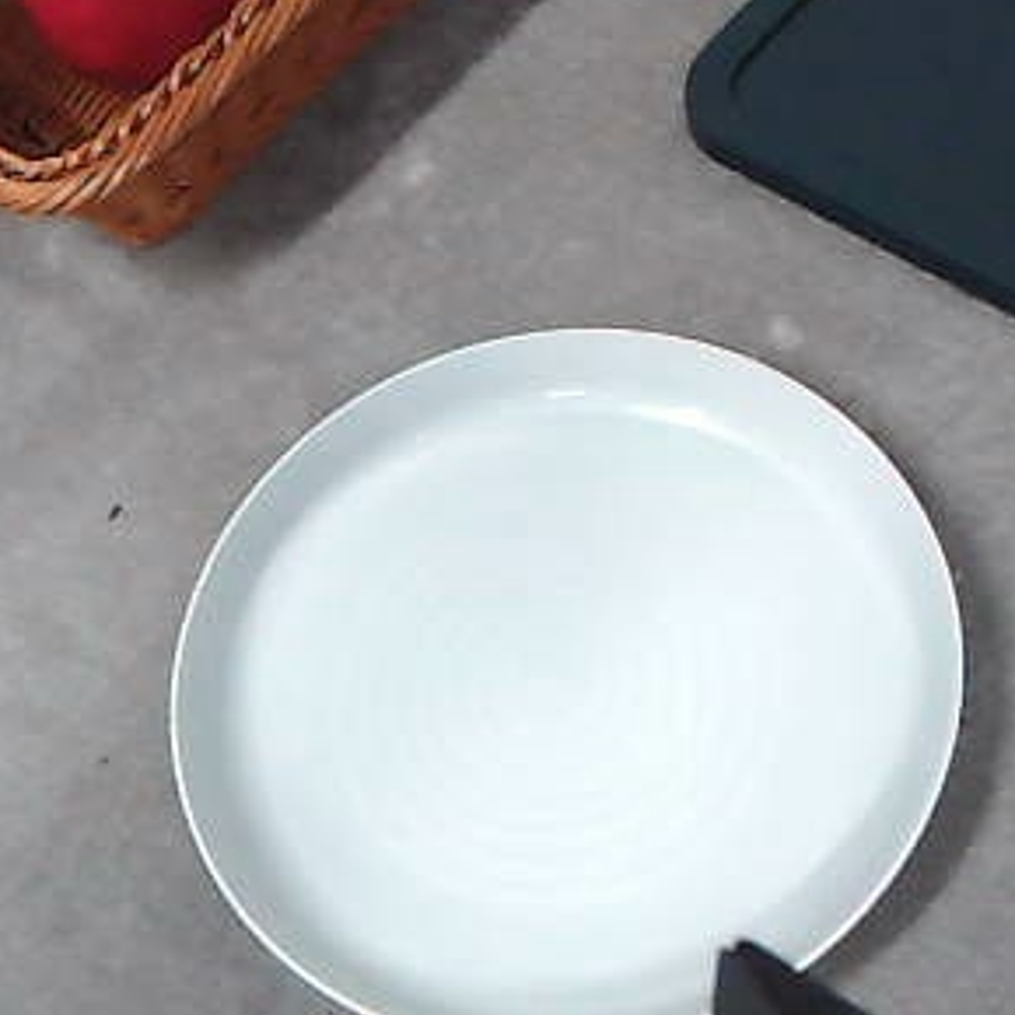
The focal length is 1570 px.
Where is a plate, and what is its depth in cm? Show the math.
Pixel: (572, 659)
Edge pixels: (173, 691), (960, 691)
Size in the image = 960 - 173 = 787 px
Actual size ~ 18.5 cm
Distance from the camera = focal length * actual size / size in the image = 1570 * 18.5 / 787 = 36.9 cm
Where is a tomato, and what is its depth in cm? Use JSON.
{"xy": [120, 1], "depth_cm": 47.6}
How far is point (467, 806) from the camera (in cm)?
37.9
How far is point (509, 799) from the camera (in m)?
0.377
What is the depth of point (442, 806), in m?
0.382
